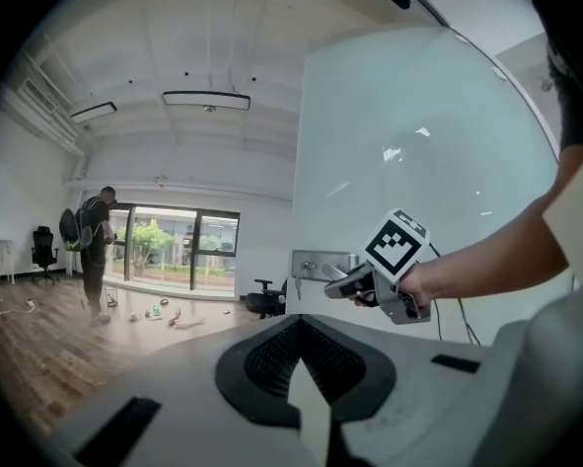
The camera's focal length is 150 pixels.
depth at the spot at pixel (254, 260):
2.89 metres
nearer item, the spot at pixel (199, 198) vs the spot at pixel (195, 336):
The spot at pixel (195, 336)
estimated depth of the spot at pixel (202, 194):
2.81 metres
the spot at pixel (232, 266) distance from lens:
3.01 metres
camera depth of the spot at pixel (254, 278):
2.86 metres
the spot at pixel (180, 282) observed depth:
2.72 metres
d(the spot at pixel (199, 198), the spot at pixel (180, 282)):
1.85 metres
